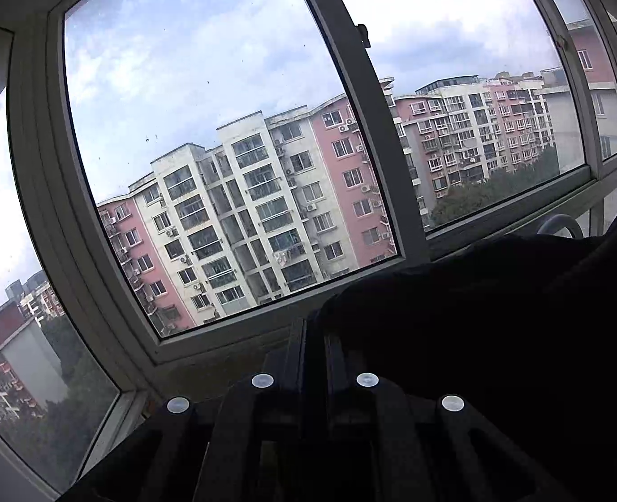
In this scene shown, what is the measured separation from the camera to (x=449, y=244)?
0.562 metres

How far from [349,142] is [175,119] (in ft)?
1.232

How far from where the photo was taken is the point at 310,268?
601 millimetres

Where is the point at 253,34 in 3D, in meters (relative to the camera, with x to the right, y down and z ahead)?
(-0.122, -0.463, 0.451)

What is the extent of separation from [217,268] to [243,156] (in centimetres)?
24.8

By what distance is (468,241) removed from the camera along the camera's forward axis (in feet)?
1.841

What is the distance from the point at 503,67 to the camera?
0.480 metres

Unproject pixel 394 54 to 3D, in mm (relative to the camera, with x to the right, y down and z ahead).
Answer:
(193, -448, 492)

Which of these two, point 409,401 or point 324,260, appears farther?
point 324,260

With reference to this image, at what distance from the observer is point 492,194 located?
1.924 ft

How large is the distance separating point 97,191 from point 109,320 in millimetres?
302

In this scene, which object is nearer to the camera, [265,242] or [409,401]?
[409,401]

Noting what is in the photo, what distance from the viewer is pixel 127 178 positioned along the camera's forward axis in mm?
511

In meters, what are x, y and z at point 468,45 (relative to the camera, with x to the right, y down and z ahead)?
(0.403, -0.526, 0.469)

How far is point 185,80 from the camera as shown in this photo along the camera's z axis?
470 mm

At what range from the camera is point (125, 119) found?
0.472 meters

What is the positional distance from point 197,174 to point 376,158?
0.374m

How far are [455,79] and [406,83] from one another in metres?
0.139

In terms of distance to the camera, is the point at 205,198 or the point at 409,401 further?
the point at 205,198

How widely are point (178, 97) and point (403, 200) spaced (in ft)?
1.759

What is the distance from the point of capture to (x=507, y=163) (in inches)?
22.24
